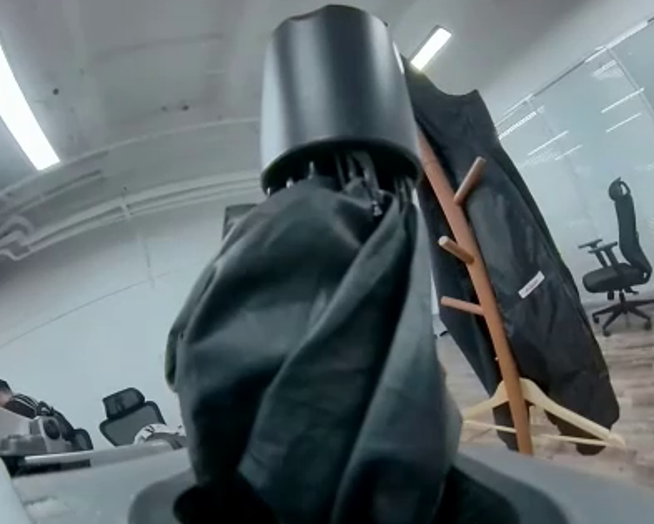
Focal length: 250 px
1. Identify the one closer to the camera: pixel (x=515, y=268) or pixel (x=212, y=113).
Pixel (x=515, y=268).
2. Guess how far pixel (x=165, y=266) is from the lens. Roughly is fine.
Approximately 2.5 m.
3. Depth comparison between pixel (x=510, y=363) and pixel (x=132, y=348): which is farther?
Pixel (x=132, y=348).
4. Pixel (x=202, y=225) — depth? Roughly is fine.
Approximately 2.9 m.
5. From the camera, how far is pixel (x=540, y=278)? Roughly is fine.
Approximately 0.4 m.
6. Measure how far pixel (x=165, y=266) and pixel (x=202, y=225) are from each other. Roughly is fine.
Approximately 0.6 m.
